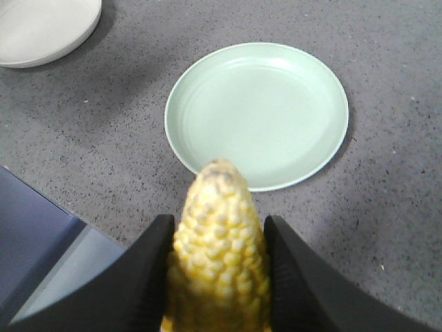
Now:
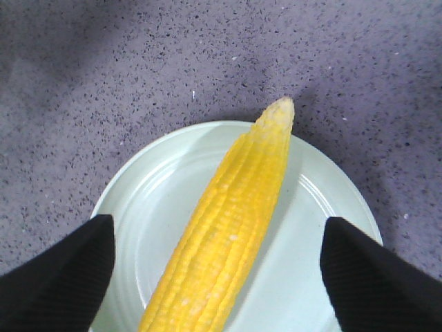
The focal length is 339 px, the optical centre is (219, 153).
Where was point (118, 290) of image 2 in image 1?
[186, 132]
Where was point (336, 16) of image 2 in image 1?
[309, 11]
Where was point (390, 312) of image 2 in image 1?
on the gripper
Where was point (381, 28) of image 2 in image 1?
[333, 15]
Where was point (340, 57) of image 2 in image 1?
[313, 27]
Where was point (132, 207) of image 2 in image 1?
[196, 91]
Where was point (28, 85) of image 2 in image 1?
[129, 45]
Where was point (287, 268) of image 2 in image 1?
[291, 117]
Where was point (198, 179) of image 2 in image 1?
[236, 78]
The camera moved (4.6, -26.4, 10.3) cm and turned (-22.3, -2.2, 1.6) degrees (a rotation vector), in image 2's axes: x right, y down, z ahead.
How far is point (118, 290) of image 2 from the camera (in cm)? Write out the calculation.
In image 1: (186, 132)
Lens distortion: small
With the camera's turn undone = (186, 132) rotated by (22.3, 2.2, -1.6) degrees = (194, -10)
Shift in y = -10 - 290 = -300 px
Pixels from centre = -10 - 153 = -163 px
Depth = (focal length * move down - pixels from centre * move ahead) / shift = (339 * (-26.4) - (-163) * 10.3) / (-300) = (-8949.6 - (-1678.9)) / (-300) = -7270.7 / (-300) = 24.2 cm
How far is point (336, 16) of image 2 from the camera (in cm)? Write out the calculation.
In image 1: (309, 11)
Lens distortion: small
With the camera's turn undone = (309, 11) rotated by (22.3, 2.2, -1.6) degrees = (346, -194)
Shift in y = -194 - 16 = -210 px
Pixels from centre = -194 - 153 = -347 px
Depth = (focal length * move down - pixels from centre * move ahead) / shift = (339 * (-26.4) - (-347) * 10.3) / (-210) = (-8949.6 - (-3574.1)) / (-210) = -5375.5 / (-210) = 25.6 cm
